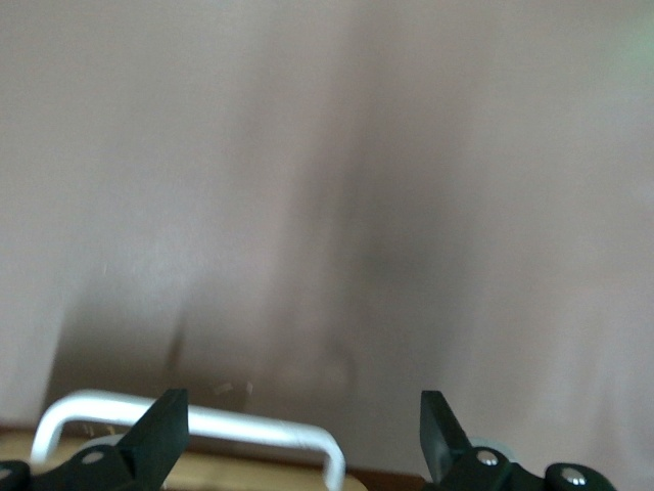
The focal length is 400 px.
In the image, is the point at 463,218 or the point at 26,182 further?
the point at 463,218

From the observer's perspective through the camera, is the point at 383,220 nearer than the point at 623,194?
Yes

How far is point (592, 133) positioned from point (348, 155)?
0.281 metres

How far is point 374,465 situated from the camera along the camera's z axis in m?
0.399

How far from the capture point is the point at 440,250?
407 millimetres

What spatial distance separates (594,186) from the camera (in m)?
0.440

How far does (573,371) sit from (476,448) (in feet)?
1.348

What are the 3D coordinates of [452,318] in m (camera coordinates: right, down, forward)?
(0.127, 0.071, 0.411)

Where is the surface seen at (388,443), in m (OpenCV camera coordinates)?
(0.060, 0.197, 0.401)

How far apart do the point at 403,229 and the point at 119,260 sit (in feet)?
0.876

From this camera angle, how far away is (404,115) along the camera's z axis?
39.6cm

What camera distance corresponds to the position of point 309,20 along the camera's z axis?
0.375 m

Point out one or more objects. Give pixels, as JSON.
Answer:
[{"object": "handle", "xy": [195, 421]}]

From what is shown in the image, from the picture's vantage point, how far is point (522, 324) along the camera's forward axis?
1.398 feet

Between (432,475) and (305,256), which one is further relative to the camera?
(305,256)

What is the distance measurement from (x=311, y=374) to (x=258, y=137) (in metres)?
0.232

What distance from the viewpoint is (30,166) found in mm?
334

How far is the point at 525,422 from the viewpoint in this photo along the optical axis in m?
0.429
